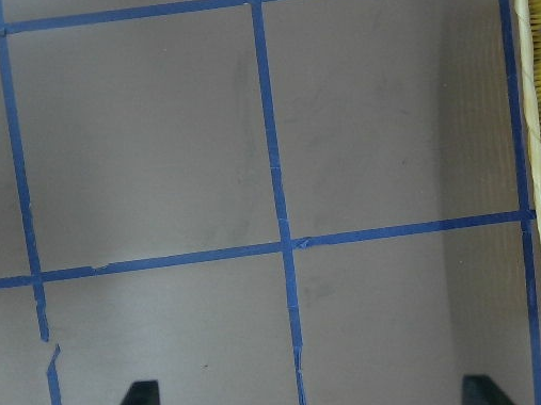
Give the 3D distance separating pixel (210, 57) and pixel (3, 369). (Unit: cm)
36.9cm.
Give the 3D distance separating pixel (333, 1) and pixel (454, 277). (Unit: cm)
29.3cm.
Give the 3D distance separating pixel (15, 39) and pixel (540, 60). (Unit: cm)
49.8cm.
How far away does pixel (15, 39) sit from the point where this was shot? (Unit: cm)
46.7cm.
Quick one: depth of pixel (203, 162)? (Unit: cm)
47.9cm.
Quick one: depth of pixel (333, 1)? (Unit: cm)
47.2cm.
